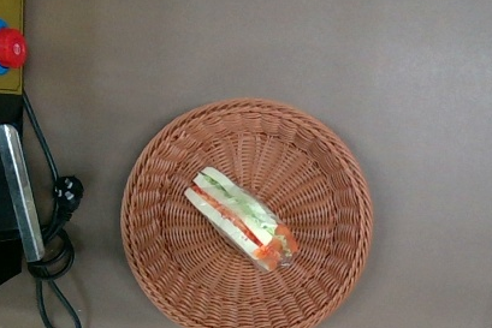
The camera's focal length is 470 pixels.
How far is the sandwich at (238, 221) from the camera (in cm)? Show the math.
Physical size: about 5.2 cm
Opposite edges: (225, 236), (258, 201)
Apparent size = sqrt((258 - 225)^2 + (236 - 201)^2) = 48 px
Distance from the camera = focal length * physical size / apparent size = 470 * 5.2 / 48 = 50.9 cm
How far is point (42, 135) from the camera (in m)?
0.578
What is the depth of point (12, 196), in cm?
49.6
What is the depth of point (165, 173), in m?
0.565
